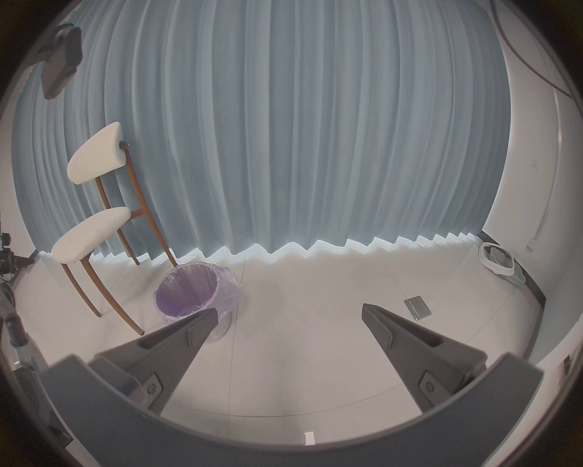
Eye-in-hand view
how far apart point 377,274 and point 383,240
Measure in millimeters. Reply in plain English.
In the real scene, point 377,274 and point 383,240 are separated by 342 mm, point to point.

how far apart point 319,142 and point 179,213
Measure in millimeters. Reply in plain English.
In the real scene, point 319,142 and point 179,213 are separated by 787 mm, point to point.

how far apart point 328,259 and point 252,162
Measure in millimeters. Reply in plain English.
In the real scene, point 328,259 and point 252,162 are separated by 637 mm, point to point.

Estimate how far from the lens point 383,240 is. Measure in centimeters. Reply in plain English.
From the lens, point 383,240 is about 100.1 cm away.

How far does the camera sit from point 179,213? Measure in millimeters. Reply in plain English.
The camera sees point 179,213 at a depth of 739 mm.

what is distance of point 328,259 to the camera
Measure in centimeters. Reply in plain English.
The distance between the lens and point 328,259 is 86.7 cm.

